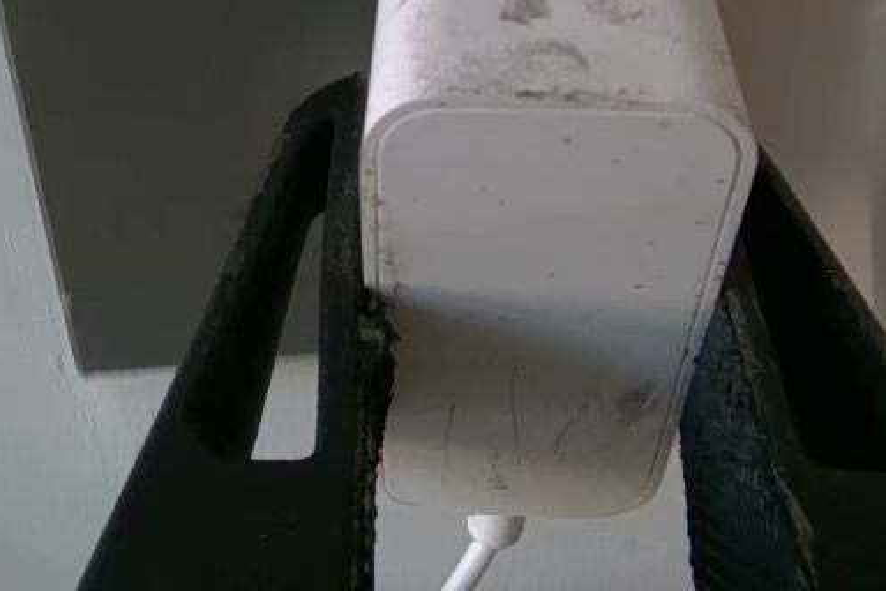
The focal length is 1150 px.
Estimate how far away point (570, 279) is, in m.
0.095
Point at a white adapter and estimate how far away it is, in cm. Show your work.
Location: (558, 156)
Endpoints: (362, 150), (753, 176)
Span in the image = sqrt((753 - 362)**2 + (176 - 150)**2) = 392 px
Actual span ~ 3.0 cm
Depth = focal length * actual span / span in the image = 1150 * 3.0 / 392 = 8.8 cm
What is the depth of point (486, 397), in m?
0.105
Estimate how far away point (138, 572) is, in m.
0.070
